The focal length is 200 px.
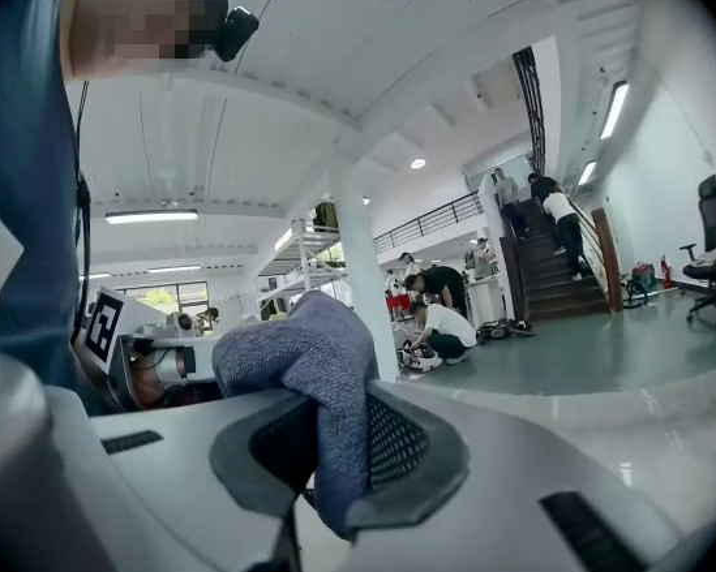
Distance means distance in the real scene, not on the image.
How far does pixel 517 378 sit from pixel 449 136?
26.500 feet

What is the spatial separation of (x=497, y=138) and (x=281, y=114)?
7231 mm

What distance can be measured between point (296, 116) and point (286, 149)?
1.484ft

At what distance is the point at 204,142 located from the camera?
135.5 centimetres

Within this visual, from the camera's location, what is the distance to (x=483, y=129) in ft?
16.590

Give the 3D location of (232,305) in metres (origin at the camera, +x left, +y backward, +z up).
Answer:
(3.673, -5.178, -0.582)

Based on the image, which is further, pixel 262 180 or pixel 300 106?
pixel 262 180

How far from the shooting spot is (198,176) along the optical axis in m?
1.757

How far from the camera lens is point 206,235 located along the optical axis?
3.209 metres

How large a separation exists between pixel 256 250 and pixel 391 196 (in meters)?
6.356

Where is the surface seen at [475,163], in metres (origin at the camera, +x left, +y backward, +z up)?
(-4.510, -6.205, 4.658)

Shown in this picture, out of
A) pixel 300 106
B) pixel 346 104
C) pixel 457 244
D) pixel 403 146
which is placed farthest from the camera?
pixel 457 244

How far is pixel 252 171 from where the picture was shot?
202.0 centimetres

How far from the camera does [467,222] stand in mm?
6280

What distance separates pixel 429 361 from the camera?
1823 mm

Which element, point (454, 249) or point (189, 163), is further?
point (454, 249)

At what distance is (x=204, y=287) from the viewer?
5.137 m

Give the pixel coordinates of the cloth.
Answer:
[305,360]
